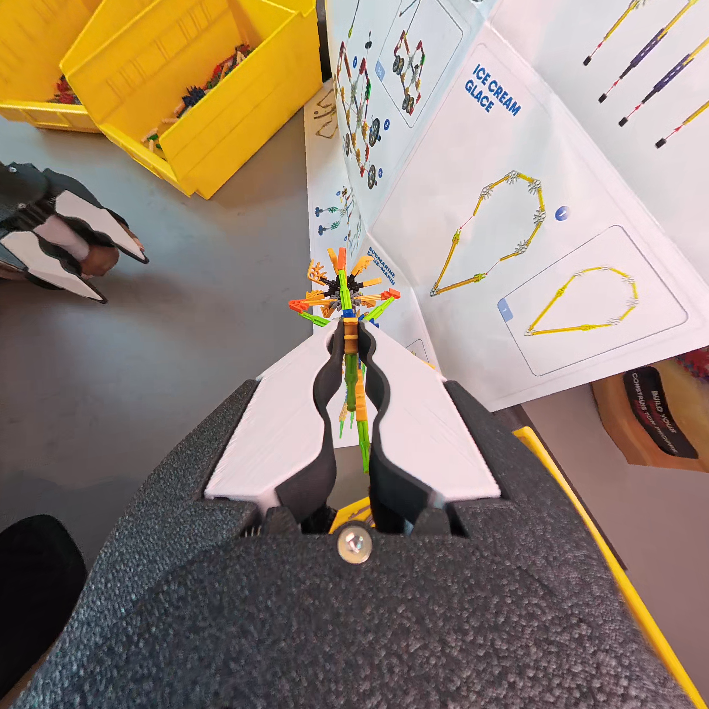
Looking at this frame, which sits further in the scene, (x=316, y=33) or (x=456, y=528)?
(x=316, y=33)

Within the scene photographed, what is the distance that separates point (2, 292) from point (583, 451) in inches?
30.70

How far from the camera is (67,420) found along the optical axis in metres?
0.368

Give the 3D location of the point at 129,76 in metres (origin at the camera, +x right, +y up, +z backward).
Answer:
(-0.328, 0.405, -0.433)

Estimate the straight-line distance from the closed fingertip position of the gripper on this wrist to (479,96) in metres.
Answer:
0.150

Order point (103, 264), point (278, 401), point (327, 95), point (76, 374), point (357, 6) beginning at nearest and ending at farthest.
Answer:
point (278, 401) < point (357, 6) < point (103, 264) < point (76, 374) < point (327, 95)

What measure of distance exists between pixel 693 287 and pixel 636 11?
109 mm

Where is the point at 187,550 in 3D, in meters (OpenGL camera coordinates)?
(-0.031, -0.036, -0.054)

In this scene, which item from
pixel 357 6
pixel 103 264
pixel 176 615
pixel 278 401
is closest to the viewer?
pixel 176 615

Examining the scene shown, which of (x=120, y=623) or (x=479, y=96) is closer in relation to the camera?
(x=120, y=623)

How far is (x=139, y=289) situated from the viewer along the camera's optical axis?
41.1cm

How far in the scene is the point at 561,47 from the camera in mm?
136

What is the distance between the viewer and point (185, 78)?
482mm

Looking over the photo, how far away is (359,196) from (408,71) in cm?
9.6

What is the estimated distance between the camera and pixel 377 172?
0.804 ft

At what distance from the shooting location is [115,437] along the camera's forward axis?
0.354 metres

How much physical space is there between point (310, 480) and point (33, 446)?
0.490 m

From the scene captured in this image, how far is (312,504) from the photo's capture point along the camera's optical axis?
0.075m

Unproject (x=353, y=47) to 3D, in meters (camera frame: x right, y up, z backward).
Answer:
(0.000, 0.245, -0.238)

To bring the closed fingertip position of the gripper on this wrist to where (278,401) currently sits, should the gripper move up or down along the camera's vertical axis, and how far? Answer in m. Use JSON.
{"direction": "down", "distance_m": 0.028}

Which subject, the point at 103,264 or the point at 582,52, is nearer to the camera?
the point at 582,52

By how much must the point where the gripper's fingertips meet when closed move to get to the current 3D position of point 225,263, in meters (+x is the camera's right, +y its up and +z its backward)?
(-0.175, 0.109, -0.252)

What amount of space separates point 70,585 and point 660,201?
53.9cm

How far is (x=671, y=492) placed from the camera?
0.886 ft

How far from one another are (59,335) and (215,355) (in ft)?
0.767

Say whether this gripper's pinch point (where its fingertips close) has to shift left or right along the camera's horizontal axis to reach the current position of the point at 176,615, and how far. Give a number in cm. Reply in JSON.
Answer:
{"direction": "left", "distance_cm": 2.6}

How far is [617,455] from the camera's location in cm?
28.4
